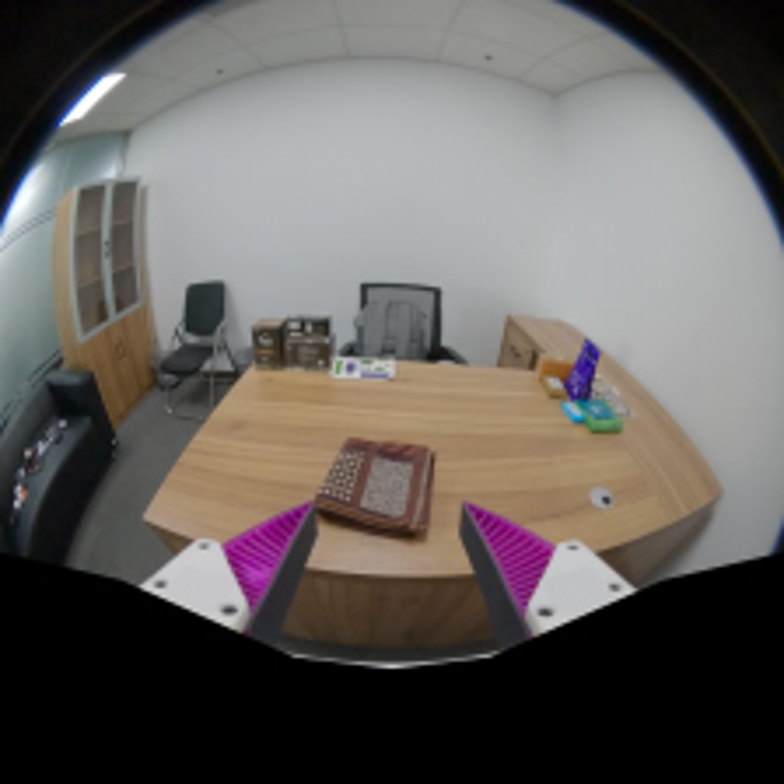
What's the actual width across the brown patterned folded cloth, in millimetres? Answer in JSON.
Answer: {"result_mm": 180}
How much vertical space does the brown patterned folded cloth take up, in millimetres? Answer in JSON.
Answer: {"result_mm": 53}
